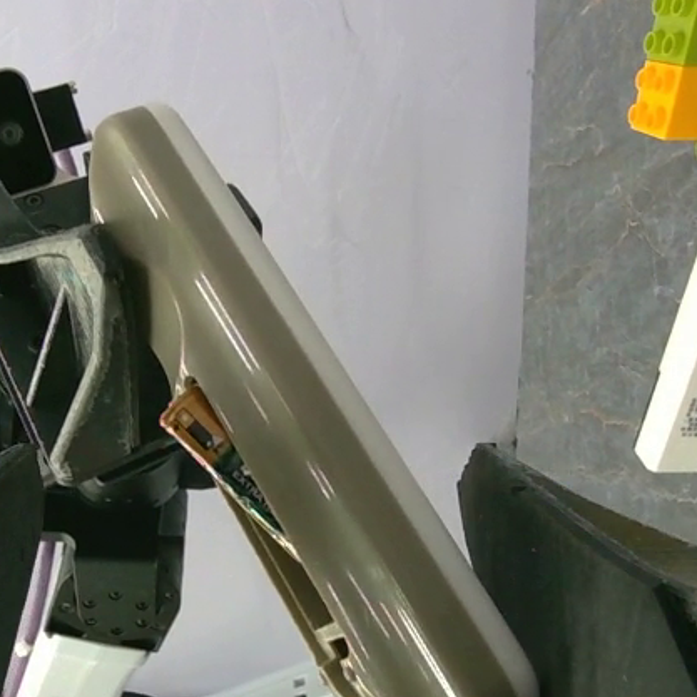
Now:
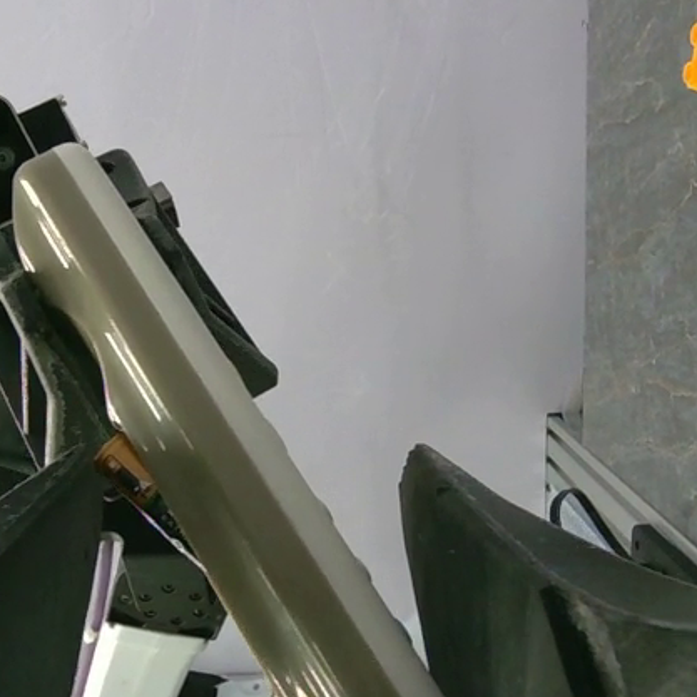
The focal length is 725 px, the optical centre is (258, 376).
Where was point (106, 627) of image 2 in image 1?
[42, 638]
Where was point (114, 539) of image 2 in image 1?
[59, 539]
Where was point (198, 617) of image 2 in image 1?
[140, 628]
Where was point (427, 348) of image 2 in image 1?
[369, 374]
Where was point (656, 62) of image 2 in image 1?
[597, 110]
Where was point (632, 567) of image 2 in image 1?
on the gripper
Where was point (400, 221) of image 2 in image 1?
[349, 248]
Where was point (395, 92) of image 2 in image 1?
[349, 124]
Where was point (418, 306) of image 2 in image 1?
[363, 333]
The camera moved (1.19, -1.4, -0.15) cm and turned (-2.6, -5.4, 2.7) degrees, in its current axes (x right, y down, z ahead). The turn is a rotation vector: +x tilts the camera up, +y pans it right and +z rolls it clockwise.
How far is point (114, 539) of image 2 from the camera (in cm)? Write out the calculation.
Same point in image 1: (59, 539)
Lens distortion: small
With the camera's turn undone = (59, 539) rotated by (2.6, 5.4, -2.7) degrees = (139, 509)
Parallax in y = 509 − 539 = -30 px
Pixels from centre = 509 − 376 = 133 px
Depth = (focal length × move down − pixels from centre × move ahead) ÷ parallax = (725 × (-1.4) − 133 × (-0.15)) ÷ (-30) = (-1015 − (-19.95)) ÷ (-30) = -995.05 ÷ (-30) = 33.2 cm
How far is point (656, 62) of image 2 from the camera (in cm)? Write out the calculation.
Same point in image 1: (597, 110)
Lens distortion: small
With the camera's turn undone = (597, 110) rotated by (2.6, 5.4, -2.7) degrees = (677, 39)
Parallax in y = 39 − 62 = -23 px
Pixels from centre = 39 − 376 = -337 px
Depth = (focal length × move down − pixels from centre × move ahead) ÷ parallax = (725 × (-1.4) − (-337) × (-0.15)) ÷ (-23) = (-1015 − 50.55) ÷ (-23) = -1065.55 ÷ (-23) = 46.3 cm
